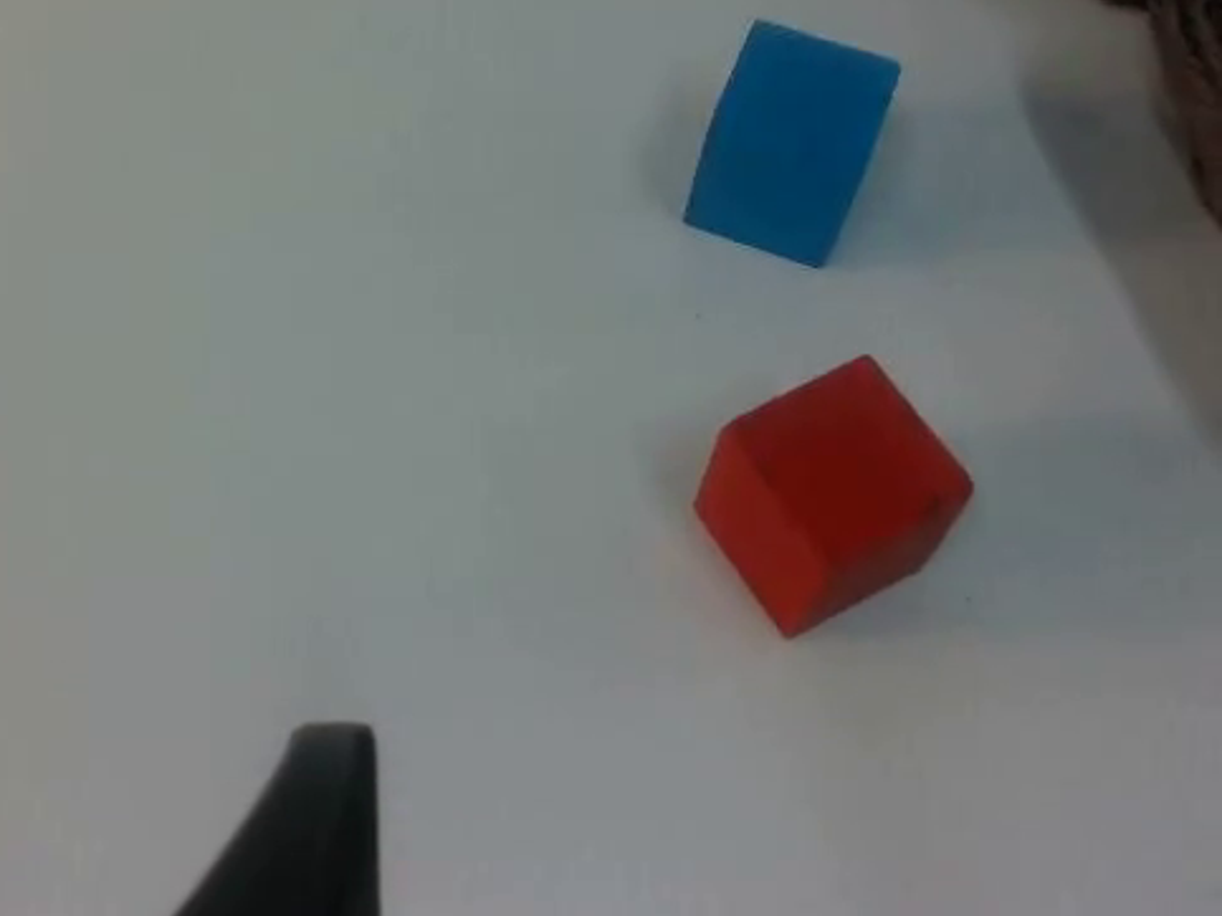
The range from the camera to the blue cube @ (x=793, y=142) is 0.48 m.
To grasp the red cube @ (x=833, y=492), the gripper must open about 0.07 m.
Measured across, the blue cube @ (x=793, y=142) comes to 0.05 m.
